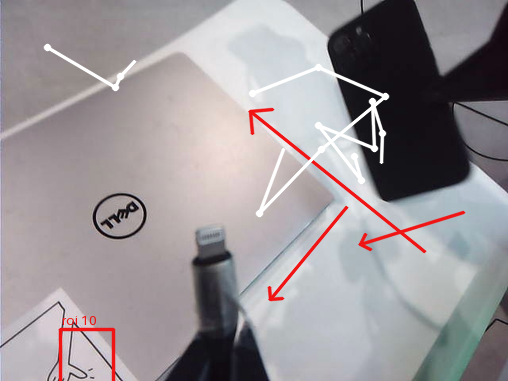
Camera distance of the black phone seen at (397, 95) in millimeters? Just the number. 303
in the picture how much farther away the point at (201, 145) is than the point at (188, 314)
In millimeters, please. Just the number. 67
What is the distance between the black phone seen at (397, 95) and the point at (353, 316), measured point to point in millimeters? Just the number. 196
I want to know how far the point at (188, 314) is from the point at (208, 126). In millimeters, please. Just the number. 175
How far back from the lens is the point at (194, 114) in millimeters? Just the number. 354
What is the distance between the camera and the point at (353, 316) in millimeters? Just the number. 323
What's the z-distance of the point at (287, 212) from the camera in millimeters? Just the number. 332
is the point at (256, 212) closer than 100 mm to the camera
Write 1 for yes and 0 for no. 0
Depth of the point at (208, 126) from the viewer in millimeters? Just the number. 352
